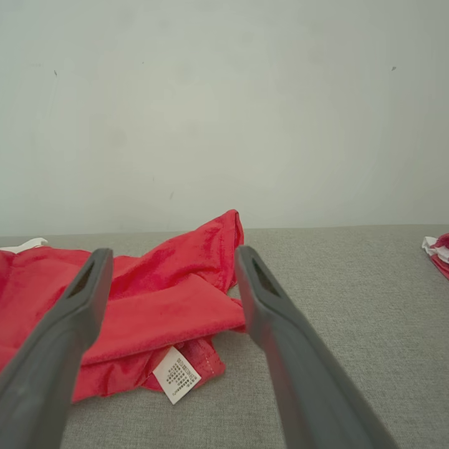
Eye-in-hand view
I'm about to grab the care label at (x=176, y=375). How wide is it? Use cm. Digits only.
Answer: 2.5
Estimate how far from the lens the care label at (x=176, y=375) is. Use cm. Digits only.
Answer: 21.6
